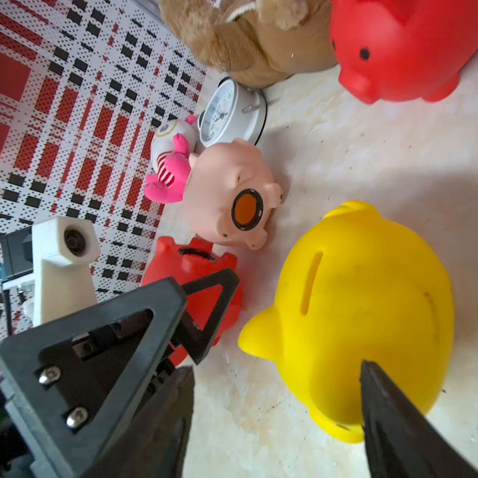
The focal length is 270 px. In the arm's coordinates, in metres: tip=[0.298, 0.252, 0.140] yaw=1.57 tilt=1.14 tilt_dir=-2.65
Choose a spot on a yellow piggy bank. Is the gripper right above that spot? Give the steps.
Yellow piggy bank: pixel (363, 302)
Going straight down, the gripper lands at: (314, 387)
Gap right in the image ≈ 0.022 m
Gap up in the image ≈ 0.030 m
Image right, in the arm's axes = (cos(yaw), sin(yaw)) = (cos(1.57), sin(1.57)) = (0.001, 1.000)
Image up, in the arm's axes = (-sin(yaw), cos(yaw)) = (-1.000, 0.001)
Move = gap right * image right + gap up * image up = 0.022 * (0.001, 1.000) + 0.030 * (-1.000, 0.001) = (-0.030, 0.022) m
Target = tip + move = (0.298, 0.252) + (-0.030, 0.022) = (0.268, 0.274) m
Distance to move = sqrt((-0.030)^2 + 0.022^2) = 0.037 m
Lined up (within 0.02 m)? 0.037 >= 0.02, so no
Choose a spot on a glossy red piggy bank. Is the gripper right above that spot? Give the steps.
Glossy red piggy bank: pixel (405, 45)
Going straight down, the gripper lands at: (314, 387)
Gap right in the image ≈ 0.061 m
Gap up in the image ≈ 0.179 m
Image right, in the arm's axes = (cos(yaw), sin(yaw)) = (cos(1.57), sin(1.57)) = (0.001, 1.000)
Image up, in the arm's axes = (-sin(yaw), cos(yaw)) = (-1.000, 0.001)
Move = gap right * image right + gap up * image up = 0.061 * (0.001, 1.000) + 0.179 * (-1.000, 0.001) = (-0.179, 0.061) m
Target = tip + move = (0.298, 0.252) + (-0.179, 0.061) = (0.119, 0.313) m
Distance to move = sqrt((-0.179)^2 + 0.061^2) = 0.189 m
Lined up (within 0.02 m)? 0.189 >= 0.02, so no
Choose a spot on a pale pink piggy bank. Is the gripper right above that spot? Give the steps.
Pale pink piggy bank: pixel (232, 193)
Going straight down, the gripper lands at: (314, 387)
Gap right in the image ≈ -0.127 m
Gap up in the image ≈ 0.171 m
Image right, in the arm's axes = (cos(yaw), sin(yaw)) = (cos(1.57), sin(1.57)) = (0.001, 1.000)
Image up, in the arm's axes = (-sin(yaw), cos(yaw)) = (-1.000, 0.001)
Move = gap right * image right + gap up * image up = -0.127 * (0.001, 1.000) + 0.171 * (-1.000, 0.001) = (-0.171, -0.127) m
Target = tip + move = (0.298, 0.252) + (-0.171, -0.127) = (0.127, 0.125) m
Distance to move = sqrt((-0.171)^2 + (-0.127)^2) = 0.213 m
Lined up (within 0.02 m)? 0.213 >= 0.02, so no
